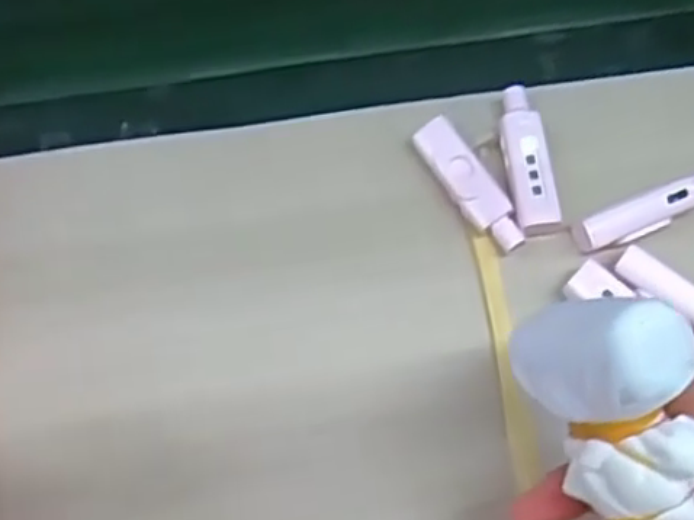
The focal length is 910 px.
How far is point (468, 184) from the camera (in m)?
0.33
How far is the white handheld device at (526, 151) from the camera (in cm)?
34.2
